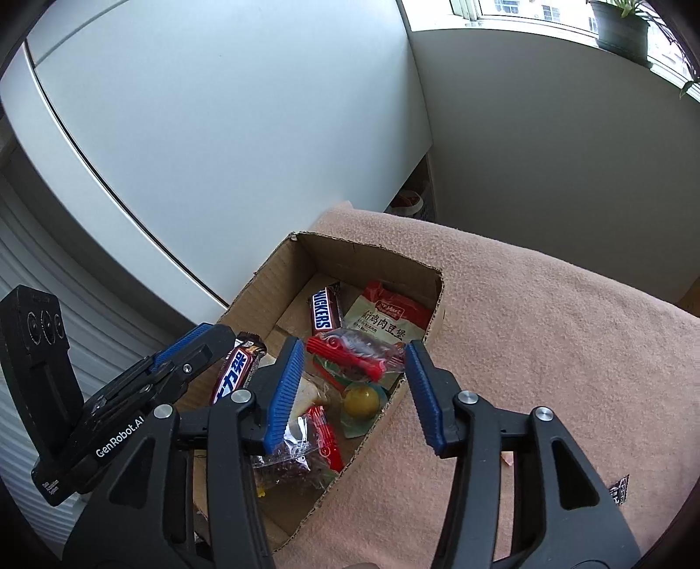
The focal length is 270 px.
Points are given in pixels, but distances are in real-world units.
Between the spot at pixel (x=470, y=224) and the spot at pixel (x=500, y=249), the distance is 59.3 centimetres.
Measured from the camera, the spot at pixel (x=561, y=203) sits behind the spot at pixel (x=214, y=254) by 24.4 centimetres.
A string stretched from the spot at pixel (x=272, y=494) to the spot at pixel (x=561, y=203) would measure 78.9 centimetres.
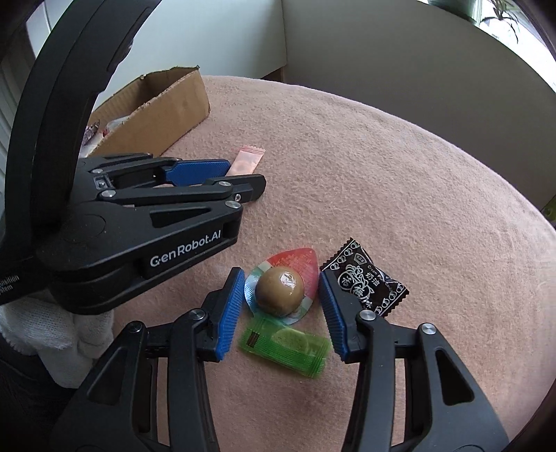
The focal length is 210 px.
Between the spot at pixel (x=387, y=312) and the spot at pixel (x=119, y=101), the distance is 40.7 centimetres.
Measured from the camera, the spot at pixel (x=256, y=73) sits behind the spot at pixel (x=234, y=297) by 44.4 centimetres.
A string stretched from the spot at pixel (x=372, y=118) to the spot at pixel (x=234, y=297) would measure 21.9 centimetres.
